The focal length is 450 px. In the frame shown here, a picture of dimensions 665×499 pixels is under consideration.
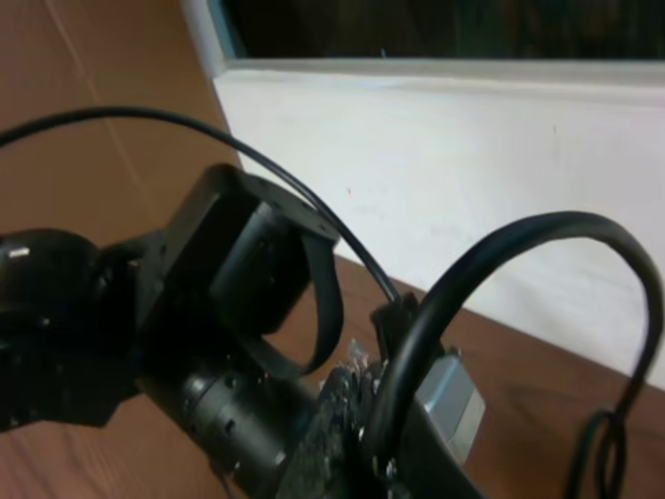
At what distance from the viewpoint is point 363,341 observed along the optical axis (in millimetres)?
720

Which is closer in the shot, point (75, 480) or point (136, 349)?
point (136, 349)

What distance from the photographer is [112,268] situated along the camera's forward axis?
21.7 cm

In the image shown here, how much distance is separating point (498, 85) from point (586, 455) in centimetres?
42.6

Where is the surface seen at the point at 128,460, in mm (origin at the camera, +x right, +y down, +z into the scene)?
(-280, 290, 633)

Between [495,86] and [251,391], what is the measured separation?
442mm

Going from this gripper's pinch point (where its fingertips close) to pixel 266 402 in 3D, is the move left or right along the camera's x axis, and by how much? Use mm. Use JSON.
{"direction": "left", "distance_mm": 35}

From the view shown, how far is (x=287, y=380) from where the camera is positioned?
0.216 metres

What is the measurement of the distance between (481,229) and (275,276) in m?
0.473

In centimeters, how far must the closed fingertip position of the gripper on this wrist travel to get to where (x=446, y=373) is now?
8.3

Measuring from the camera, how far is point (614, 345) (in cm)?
55.3

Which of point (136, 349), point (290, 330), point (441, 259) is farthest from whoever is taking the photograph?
point (290, 330)

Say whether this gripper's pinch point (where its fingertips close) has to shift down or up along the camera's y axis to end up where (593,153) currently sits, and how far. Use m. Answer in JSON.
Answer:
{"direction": "up", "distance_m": 0.135}

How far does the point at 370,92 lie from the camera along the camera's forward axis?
63.6 cm

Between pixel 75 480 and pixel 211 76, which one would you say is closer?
pixel 75 480

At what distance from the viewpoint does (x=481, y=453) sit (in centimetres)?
52.3

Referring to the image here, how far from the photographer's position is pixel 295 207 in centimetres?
21.5

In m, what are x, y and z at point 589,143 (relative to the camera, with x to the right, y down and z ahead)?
(0.266, -0.110, 0.447)

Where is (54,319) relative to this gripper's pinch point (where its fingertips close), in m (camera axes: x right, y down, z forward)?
(-0.108, -0.009, 0.076)

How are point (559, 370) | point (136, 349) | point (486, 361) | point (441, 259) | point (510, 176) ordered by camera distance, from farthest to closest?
point (441, 259) → point (486, 361) → point (559, 370) → point (510, 176) → point (136, 349)

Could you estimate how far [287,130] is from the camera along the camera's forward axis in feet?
2.742

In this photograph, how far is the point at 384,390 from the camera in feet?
0.240

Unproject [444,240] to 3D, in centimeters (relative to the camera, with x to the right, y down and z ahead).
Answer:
(17.2, -1.4, 68.2)

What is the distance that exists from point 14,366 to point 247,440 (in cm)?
9.2

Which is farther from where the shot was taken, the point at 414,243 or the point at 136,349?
the point at 414,243

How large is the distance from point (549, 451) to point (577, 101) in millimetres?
390

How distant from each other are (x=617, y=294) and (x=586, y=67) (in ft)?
0.861
